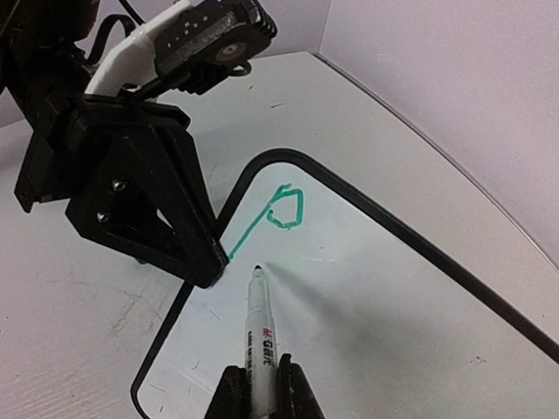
I'd like the distance from the camera to pixel [260, 327].
105 millimetres
If I'm looking through this camera, how far away is the white marker @ [266, 330]?
104 millimetres
Is pixel [420, 143] or pixel [186, 1] the nearer one?
Pixel [186, 1]
Between pixel [201, 386] and pixel [102, 389], which is further from where the shot was taken?
Pixel [102, 389]
Which is the far one, pixel [114, 343] or pixel [220, 46]?
Pixel [114, 343]
